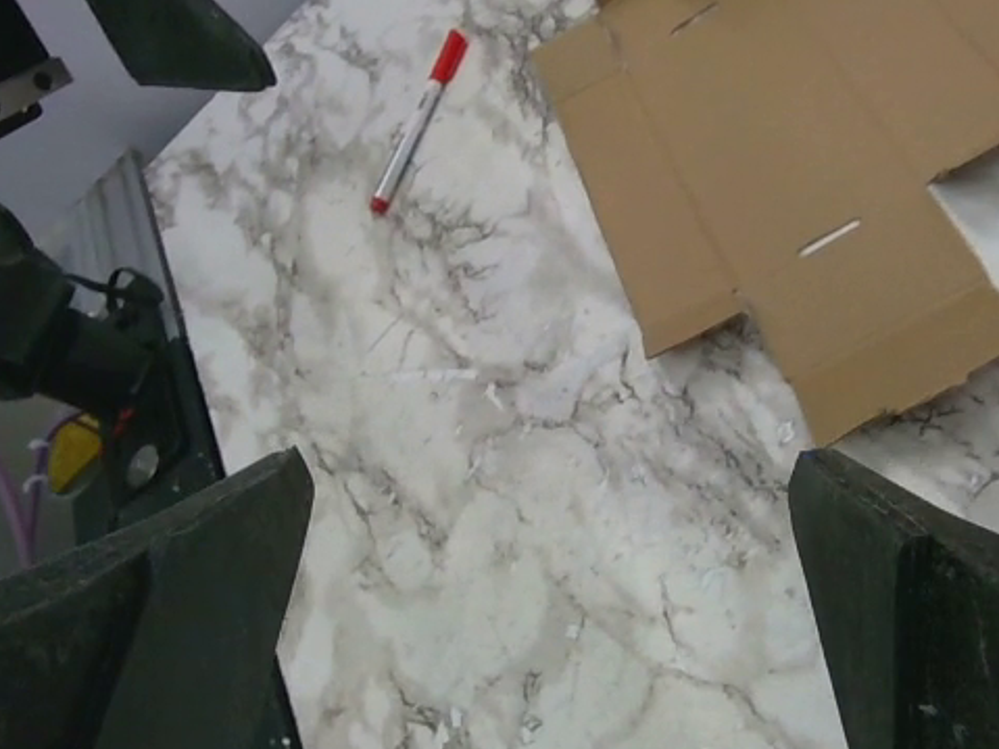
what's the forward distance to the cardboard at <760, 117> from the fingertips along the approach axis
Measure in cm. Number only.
27.3

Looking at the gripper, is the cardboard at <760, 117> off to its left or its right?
right

